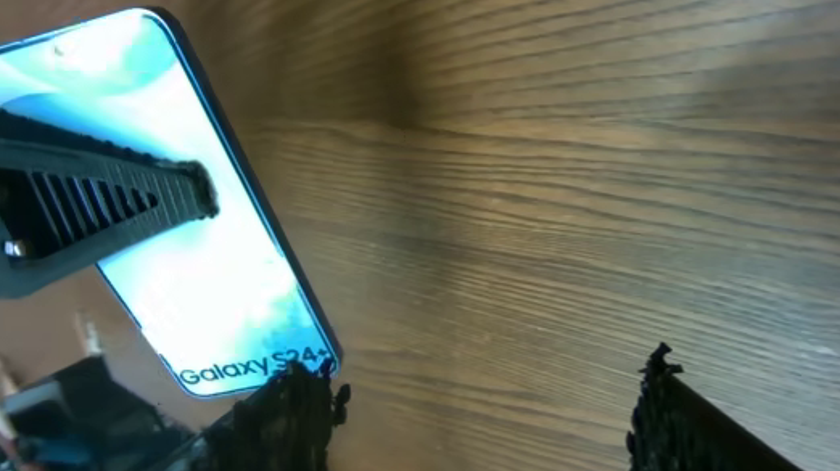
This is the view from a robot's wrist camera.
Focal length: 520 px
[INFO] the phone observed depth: 16.5 cm
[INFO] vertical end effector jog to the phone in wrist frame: 3.9 cm up
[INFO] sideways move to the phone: 12.3 cm to the left
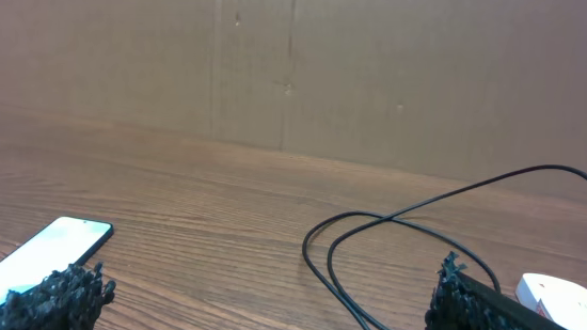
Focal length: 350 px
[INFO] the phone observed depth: 37.5 cm
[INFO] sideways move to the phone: 22.4 cm to the left
